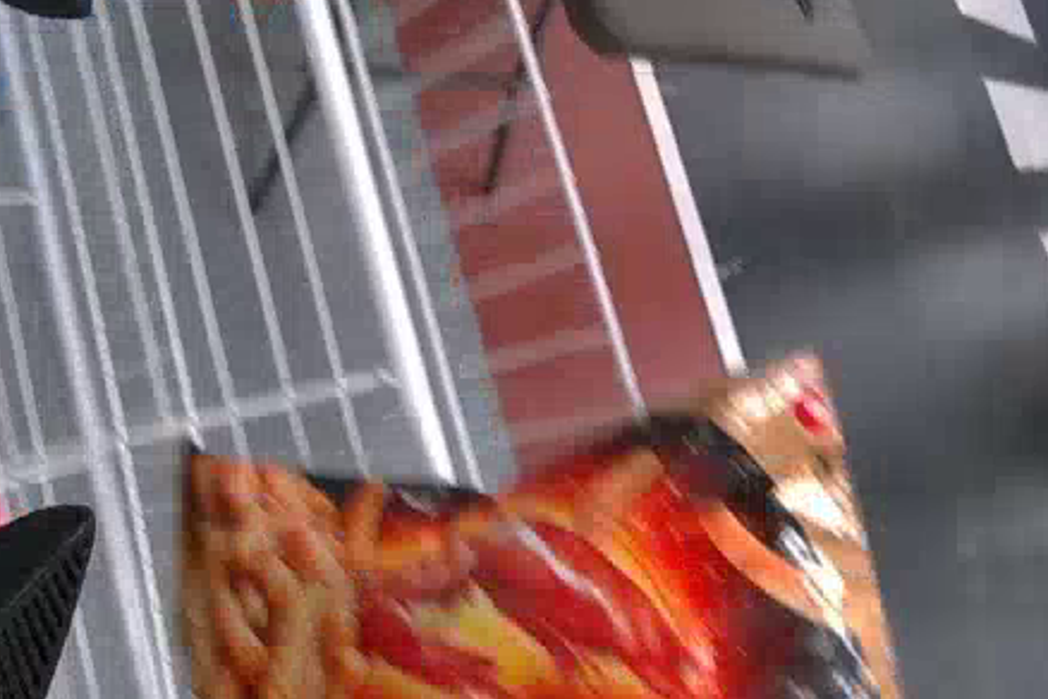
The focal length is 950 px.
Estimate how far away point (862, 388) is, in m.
2.991
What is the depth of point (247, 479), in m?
0.284
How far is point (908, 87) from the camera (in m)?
4.107
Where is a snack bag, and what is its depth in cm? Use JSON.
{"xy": [534, 647], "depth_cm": 23.1}
